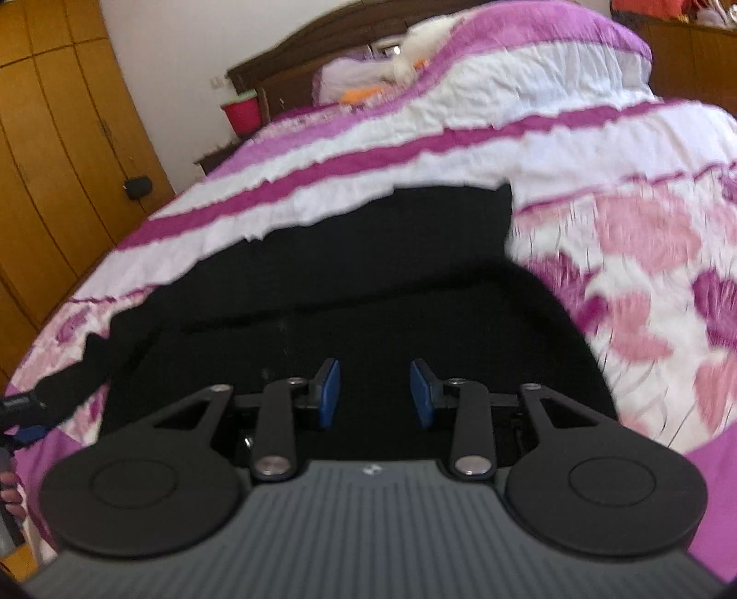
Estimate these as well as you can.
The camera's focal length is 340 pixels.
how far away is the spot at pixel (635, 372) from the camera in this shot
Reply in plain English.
Seen from the camera, the spot at pixel (635, 372) lies at a depth of 159 mm.
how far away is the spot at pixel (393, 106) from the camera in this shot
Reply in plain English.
Seen from the camera, the spot at pixel (393, 106) lies at a depth of 1022 mm.
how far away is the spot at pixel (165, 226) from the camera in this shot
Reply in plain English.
Seen from the camera, the spot at pixel (165, 226) lies at a depth of 811 mm.
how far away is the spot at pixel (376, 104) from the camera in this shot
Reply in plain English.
Seen from the camera, the spot at pixel (376, 104) lies at a depth of 1200 mm.
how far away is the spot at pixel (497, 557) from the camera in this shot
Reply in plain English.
Seen from the camera, the spot at pixel (497, 557) lies at a depth of 34 mm.
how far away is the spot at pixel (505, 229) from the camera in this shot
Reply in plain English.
Seen from the camera, the spot at pixel (505, 229) lies at a depth of 296 mm.
